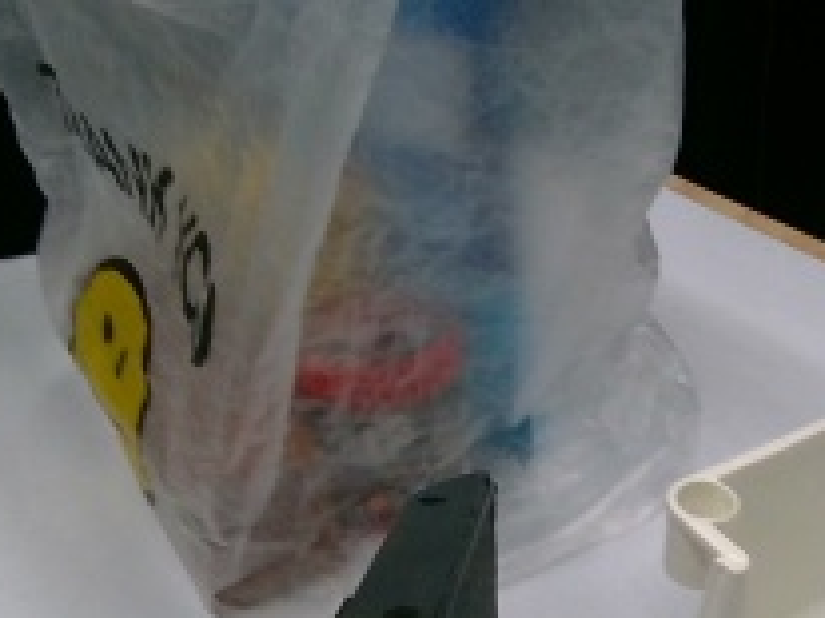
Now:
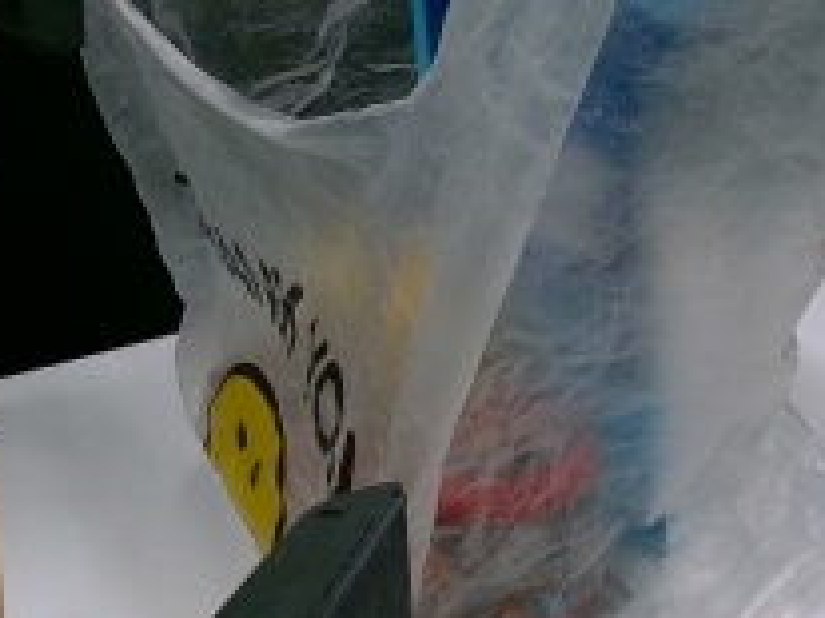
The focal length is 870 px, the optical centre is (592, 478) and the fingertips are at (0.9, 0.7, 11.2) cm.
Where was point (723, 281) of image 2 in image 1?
[573, 161]
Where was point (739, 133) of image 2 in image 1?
[582, 10]
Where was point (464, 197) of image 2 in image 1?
[314, 38]
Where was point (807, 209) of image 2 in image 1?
[648, 94]
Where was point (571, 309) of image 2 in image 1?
[426, 176]
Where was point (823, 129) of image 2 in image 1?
[659, 13]
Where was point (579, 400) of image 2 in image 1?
[440, 279]
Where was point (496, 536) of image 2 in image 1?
[360, 414]
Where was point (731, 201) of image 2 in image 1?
[577, 80]
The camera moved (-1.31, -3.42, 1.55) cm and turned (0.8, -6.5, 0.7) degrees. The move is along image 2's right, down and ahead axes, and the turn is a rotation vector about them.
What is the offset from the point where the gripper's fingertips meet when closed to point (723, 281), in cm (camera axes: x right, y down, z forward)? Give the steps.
Match in image 1: (573, 161)
Lens distortion: small
With the camera's turn undone = (573, 161) rotated by (-0.8, 6.5, -0.7) degrees = (668, 173)
Disparity in y = 173 - 281 = -108 px
Pixels from centre = 173 - 478 = -305 px
Depth = (focal length × move down - pixels from centre × move ahead) / disparity = (870 × (-3.42) - (-305) × 1.55) / (-108) = (-2975.4 - (-472.75)) / (-108) = -2502.65 / (-108) = 23.2 cm
Right of the camera = (x - centre x) × depth / focal length = (723 - 592) × 23.2 / 870 = 3.5 cm
Down from the camera = (y - centre y) × depth / focal length = (281 - 478) × 23.2 / 870 = -5.3 cm
Offset = (right, down, depth) - fingertips = (3.5, -5.3, 23.2) - (0.9, 0.7, 11.2) = (2.6, -6.0, 12.0) cm
Between the fingers? no
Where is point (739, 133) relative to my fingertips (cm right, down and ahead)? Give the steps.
Match in image 1: (582, 10)
Lens distortion: small
With the camera's turn undone = (582, 10) rotated by (-0.8, 6.5, -0.7) degrees = (675, 23)
Disparity in y = 23 - 133 = -110 px
Pixels from centre = 23 - 478 = -455 px
Depth = (focal length × move down - pixels from centre × move ahead) / disparity = (870 × (-3.42) - (-455) × 1.55) / (-110) = (-2975.4 - (-705.25)) / (-110) = -2270.15 / (-110) = 20.6 cm
Right of the camera = (x - centre x) × depth / focal length = (739 - 592) × 20.6 / 870 = 3.5 cm
Down from the camera = (y - centre y) × depth / focal length = (133 - 478) × 20.6 / 870 = -8.2 cm
Offset = (right, down, depth) - fingertips = (3.5, -8.2, 20.6) - (0.9, 0.7, 11.2) = (2.6, -8.9, 9.4) cm
Between the fingers? no
